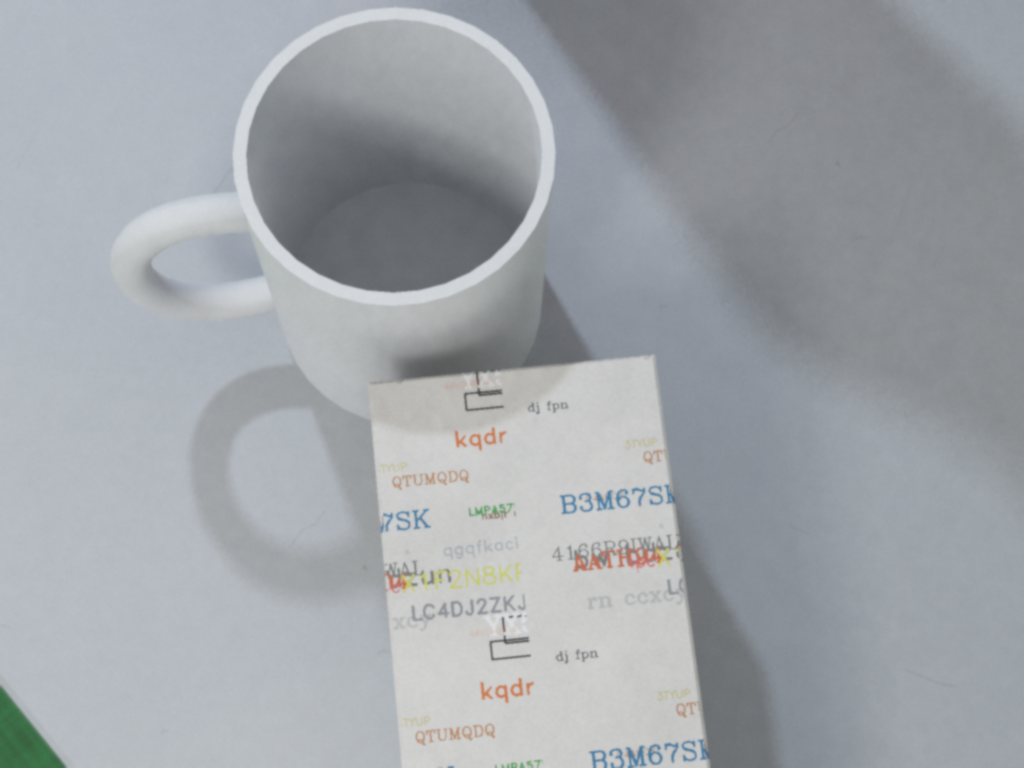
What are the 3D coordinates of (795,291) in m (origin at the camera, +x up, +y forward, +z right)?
(0.026, 0.530, 0.081)

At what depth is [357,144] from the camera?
50.0cm

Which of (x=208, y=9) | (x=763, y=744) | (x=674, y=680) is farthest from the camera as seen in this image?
(x=208, y=9)

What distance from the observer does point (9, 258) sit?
529 millimetres

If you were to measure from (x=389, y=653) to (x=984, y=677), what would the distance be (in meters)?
0.160

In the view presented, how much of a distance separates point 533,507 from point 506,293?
5.2 centimetres

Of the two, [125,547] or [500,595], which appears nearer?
[500,595]

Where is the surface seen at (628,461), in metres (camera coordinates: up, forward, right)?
(-0.018, 0.435, 0.027)

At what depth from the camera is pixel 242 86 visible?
54.5 cm

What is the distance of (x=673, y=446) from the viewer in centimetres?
51.7

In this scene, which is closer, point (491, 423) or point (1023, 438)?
point (491, 423)

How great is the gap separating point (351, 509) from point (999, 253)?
0.199 meters

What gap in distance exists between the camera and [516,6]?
21.81 inches

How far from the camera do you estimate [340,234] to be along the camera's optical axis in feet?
1.734

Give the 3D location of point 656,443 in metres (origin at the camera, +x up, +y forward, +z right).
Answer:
(-0.014, 0.437, 0.034)

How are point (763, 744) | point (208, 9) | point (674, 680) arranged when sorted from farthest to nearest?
1. point (208, 9)
2. point (763, 744)
3. point (674, 680)

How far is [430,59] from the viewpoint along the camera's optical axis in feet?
1.496

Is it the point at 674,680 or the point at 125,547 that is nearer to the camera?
the point at 674,680

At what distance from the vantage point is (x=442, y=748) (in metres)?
0.416

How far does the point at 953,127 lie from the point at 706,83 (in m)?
0.073

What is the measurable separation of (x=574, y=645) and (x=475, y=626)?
0.023 m

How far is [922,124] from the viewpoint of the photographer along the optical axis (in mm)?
545

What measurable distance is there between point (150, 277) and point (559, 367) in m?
0.108
